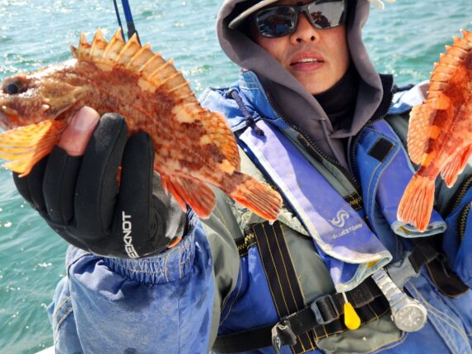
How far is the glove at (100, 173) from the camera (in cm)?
42.8
